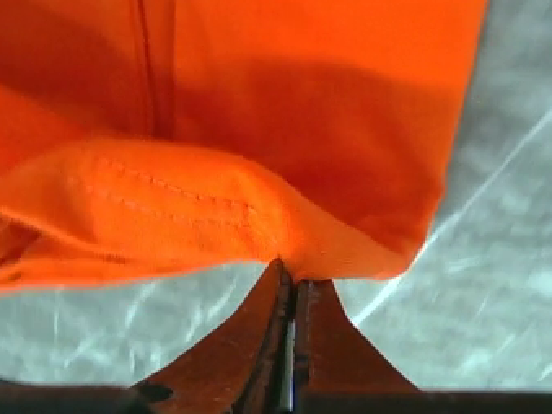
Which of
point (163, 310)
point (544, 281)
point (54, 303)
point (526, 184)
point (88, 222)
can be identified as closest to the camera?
point (88, 222)

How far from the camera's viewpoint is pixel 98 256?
0.164 m

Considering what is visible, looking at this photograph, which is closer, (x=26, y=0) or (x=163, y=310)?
(x=26, y=0)

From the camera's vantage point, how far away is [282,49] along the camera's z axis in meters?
0.194

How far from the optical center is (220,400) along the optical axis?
73 mm

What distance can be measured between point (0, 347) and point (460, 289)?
25.8cm

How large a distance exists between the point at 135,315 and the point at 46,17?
0.152 m

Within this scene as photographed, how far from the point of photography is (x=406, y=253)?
21.9 cm

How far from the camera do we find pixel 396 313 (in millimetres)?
263

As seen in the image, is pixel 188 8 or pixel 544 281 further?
pixel 544 281

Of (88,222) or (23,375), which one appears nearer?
(88,222)

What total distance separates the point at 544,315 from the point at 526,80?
0.333ft

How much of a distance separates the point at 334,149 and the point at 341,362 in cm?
12.7

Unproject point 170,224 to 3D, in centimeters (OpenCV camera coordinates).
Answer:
(-2.3, 0.4, 14.5)

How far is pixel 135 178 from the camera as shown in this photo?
14.5 centimetres

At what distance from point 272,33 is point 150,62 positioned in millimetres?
44

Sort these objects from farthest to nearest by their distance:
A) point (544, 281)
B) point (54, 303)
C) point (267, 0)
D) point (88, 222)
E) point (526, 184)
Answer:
point (54, 303) → point (544, 281) → point (526, 184) → point (267, 0) → point (88, 222)

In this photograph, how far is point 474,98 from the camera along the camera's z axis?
0.195m

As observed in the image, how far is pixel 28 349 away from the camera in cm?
35.8

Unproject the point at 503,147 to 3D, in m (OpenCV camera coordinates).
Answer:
(0.074, -0.019, 0.202)

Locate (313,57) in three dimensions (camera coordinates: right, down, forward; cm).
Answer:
(1.2, -4.5, 19.3)

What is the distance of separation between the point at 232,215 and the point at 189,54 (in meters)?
0.082

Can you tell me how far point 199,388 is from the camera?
0.078m
